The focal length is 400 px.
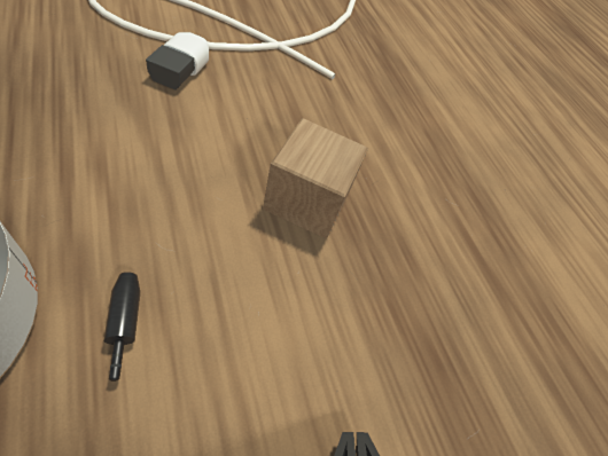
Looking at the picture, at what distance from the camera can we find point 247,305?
0.17m

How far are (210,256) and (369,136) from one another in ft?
0.41

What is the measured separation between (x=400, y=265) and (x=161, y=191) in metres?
0.12

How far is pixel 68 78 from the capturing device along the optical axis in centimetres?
22.4

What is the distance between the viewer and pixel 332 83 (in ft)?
0.88

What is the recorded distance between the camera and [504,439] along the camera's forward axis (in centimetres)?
15.7

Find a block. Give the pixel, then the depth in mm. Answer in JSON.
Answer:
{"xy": [312, 177], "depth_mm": 170}

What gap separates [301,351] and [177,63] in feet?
0.56

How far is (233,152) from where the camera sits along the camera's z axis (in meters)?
0.22

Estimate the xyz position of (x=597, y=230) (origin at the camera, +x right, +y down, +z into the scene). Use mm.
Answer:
(179, 2, 236)

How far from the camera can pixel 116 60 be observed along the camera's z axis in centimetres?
24.0

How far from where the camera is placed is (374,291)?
184 mm

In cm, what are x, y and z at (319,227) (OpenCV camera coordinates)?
(0.8, 0.0, 19.0)

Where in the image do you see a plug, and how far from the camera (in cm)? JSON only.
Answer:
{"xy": [122, 319], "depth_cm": 14.7}

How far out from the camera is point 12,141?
19.4 centimetres

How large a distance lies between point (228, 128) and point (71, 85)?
0.09 metres
